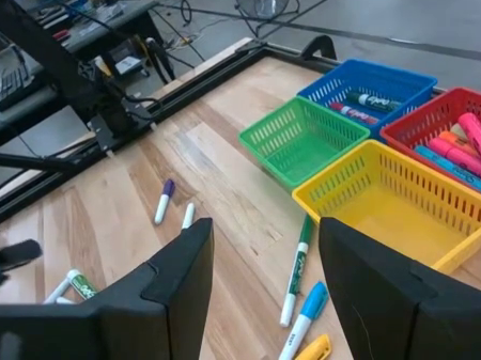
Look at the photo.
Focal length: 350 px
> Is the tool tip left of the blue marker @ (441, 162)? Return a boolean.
true
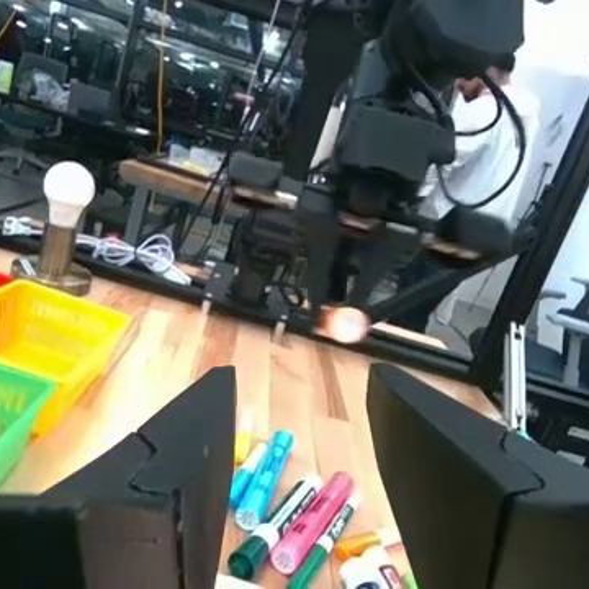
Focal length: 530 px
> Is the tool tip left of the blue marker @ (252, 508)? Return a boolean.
false
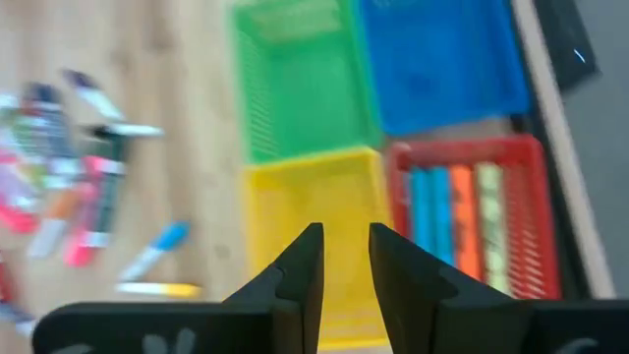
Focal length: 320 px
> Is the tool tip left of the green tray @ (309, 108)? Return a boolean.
false
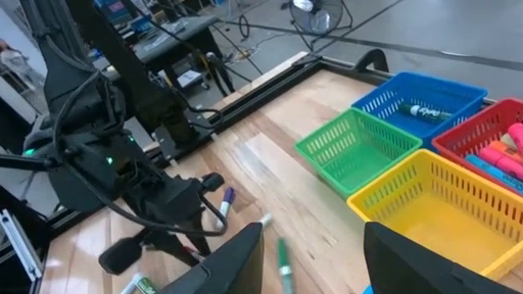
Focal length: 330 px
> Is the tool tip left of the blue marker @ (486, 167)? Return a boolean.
true
